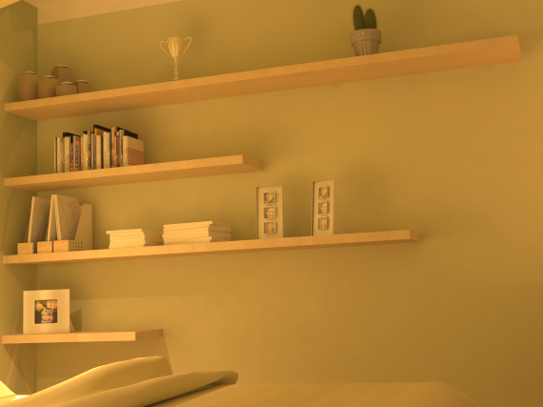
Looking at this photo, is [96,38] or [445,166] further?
[96,38]

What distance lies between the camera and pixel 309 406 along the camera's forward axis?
2292mm

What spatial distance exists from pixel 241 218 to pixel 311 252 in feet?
1.31

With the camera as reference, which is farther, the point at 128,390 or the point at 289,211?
the point at 289,211

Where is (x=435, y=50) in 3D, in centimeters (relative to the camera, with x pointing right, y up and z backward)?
(72, 67, -371)

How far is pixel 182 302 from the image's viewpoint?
4319 millimetres

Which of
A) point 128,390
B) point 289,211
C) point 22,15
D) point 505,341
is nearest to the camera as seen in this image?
point 128,390

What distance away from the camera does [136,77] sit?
14.8 ft

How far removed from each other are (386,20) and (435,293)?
1329 millimetres

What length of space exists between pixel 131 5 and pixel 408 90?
162 centimetres

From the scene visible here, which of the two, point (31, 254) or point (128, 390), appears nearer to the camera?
point (128, 390)

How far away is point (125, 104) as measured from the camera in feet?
14.4

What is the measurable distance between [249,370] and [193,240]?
696 mm

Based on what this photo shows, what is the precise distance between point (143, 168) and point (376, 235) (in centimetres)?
120

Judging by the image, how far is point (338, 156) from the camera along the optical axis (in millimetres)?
4122

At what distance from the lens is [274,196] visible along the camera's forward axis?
4047mm

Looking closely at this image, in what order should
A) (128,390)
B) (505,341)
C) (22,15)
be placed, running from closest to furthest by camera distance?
(128,390) < (505,341) < (22,15)

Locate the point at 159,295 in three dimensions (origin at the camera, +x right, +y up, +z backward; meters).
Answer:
(-0.57, -0.47, -4.36)

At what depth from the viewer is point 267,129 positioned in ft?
14.0

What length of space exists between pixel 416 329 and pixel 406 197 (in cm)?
61

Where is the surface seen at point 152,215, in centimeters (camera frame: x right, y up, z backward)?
(-62, -6, -442)

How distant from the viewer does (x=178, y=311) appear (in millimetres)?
4320

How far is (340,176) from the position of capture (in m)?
4.11
